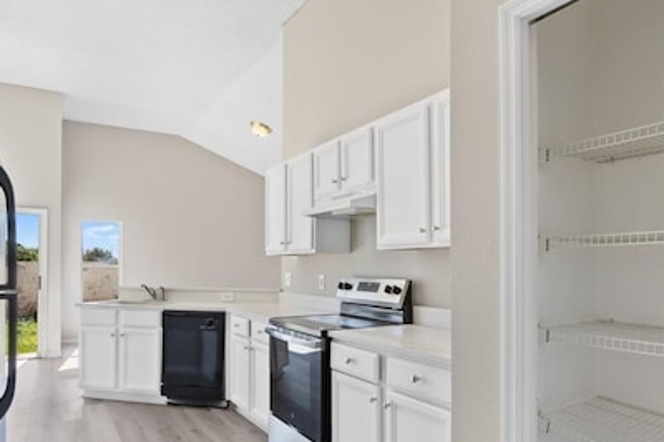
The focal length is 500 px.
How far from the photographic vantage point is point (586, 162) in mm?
1824

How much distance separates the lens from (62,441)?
11.2ft

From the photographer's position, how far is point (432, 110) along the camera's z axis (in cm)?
250

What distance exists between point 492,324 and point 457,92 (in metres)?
0.79

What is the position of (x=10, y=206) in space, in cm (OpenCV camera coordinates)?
(-119, -5, 189)

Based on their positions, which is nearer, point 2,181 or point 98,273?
point 2,181

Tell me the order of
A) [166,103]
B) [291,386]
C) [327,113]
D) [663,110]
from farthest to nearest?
[166,103]
[327,113]
[291,386]
[663,110]

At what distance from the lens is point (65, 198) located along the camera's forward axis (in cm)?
773

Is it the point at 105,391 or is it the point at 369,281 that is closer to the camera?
the point at 369,281

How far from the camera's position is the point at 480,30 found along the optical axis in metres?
1.69

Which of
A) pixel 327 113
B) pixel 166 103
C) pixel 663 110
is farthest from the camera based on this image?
pixel 166 103

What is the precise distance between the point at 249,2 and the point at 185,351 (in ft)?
9.72

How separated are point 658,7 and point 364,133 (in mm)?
1567

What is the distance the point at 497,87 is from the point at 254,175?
8.01m

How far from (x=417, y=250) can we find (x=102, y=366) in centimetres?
316

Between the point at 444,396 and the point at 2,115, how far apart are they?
671 centimetres

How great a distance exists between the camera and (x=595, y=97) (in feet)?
6.13

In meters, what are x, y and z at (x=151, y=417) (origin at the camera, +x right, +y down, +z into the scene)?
(-1.44, 1.58, 3.93)

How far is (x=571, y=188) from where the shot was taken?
1765 mm

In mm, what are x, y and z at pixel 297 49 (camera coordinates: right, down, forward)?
(-291, -1472, 4511)

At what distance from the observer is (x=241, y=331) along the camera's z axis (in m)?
3.90

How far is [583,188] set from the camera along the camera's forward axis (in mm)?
1805

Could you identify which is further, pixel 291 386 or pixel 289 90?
pixel 289 90
